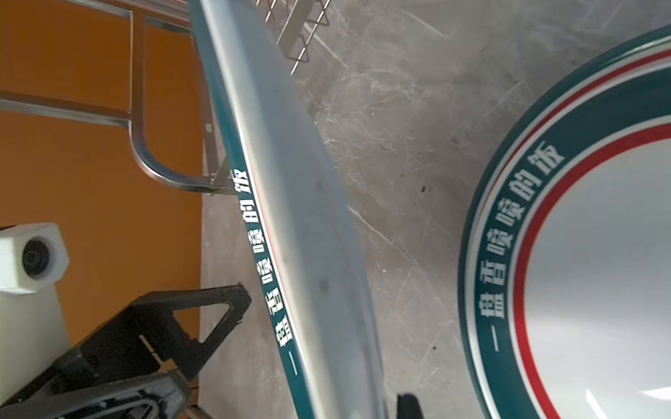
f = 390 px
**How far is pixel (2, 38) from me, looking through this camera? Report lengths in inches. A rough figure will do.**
28

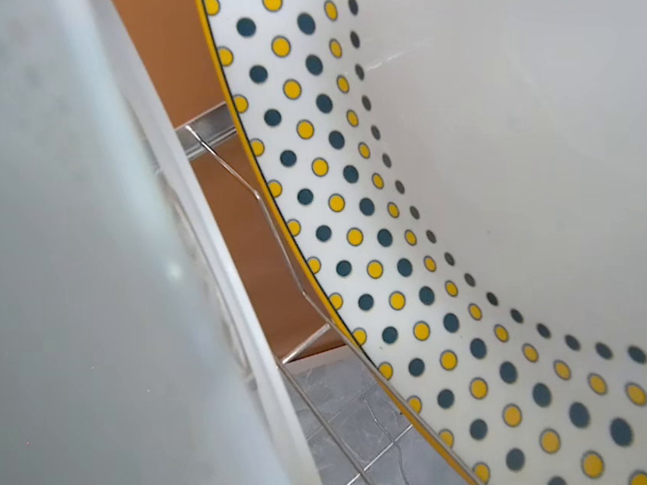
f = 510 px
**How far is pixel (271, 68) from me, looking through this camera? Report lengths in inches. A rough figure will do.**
7

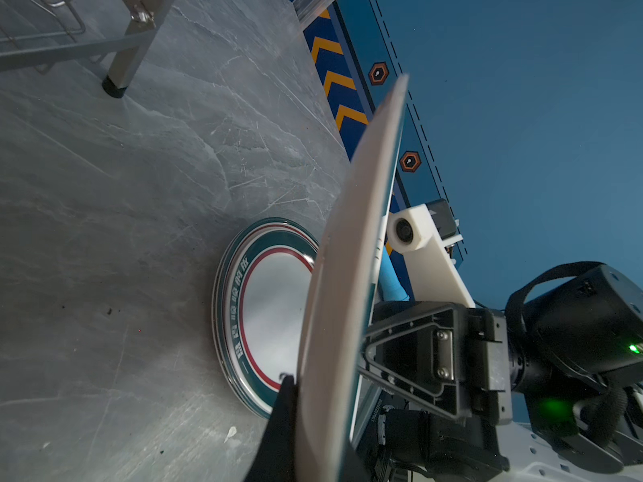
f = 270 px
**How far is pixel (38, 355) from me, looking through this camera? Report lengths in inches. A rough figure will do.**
6

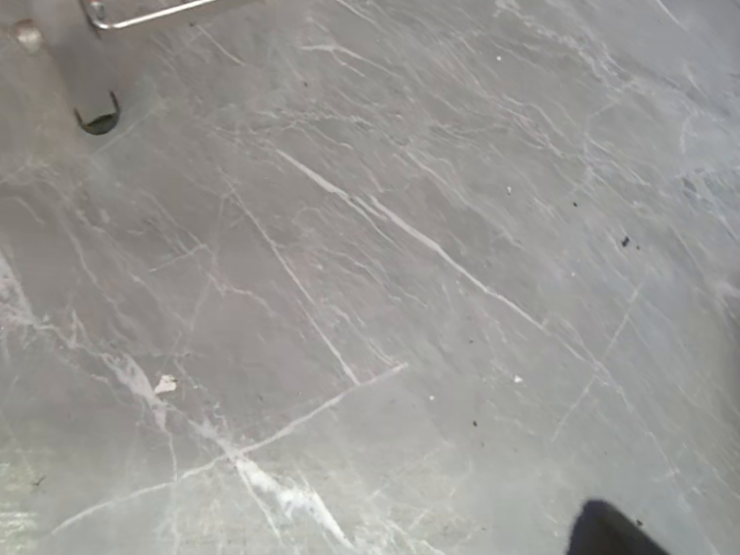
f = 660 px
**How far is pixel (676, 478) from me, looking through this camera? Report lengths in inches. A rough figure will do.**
12

